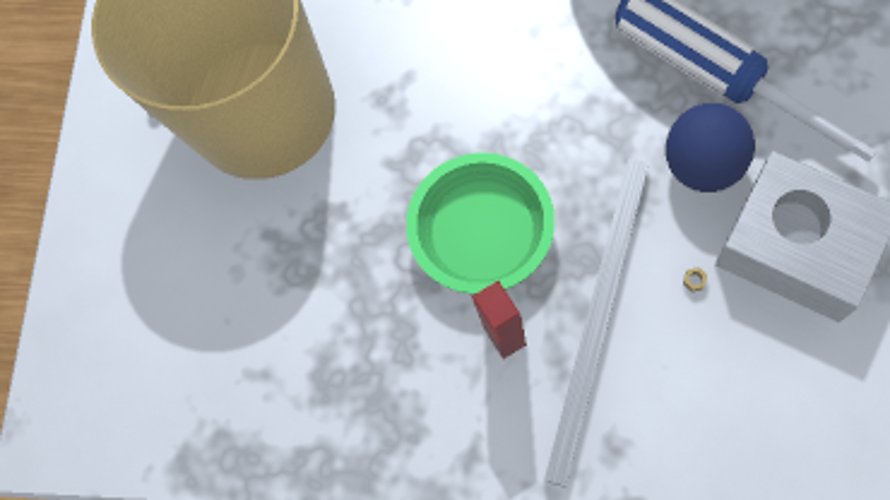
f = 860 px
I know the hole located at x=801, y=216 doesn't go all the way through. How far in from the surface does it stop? ~15mm
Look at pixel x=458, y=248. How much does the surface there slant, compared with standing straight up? ~90°
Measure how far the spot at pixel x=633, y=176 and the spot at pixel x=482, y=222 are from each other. ~74mm
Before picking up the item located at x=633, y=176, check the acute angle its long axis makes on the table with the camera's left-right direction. ~73°
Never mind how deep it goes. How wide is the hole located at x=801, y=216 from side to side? ~25mm
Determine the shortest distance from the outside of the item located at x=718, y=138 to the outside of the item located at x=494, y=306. ~98mm
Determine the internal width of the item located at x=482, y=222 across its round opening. ~58mm
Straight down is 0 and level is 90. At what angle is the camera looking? ~21°
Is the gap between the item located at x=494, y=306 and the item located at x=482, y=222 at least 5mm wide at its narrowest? Yes
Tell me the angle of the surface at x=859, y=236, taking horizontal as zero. ~0°
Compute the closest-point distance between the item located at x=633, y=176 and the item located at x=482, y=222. ~24mm
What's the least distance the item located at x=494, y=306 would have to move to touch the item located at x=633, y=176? ~23mm
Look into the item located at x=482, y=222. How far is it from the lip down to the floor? ~12mm
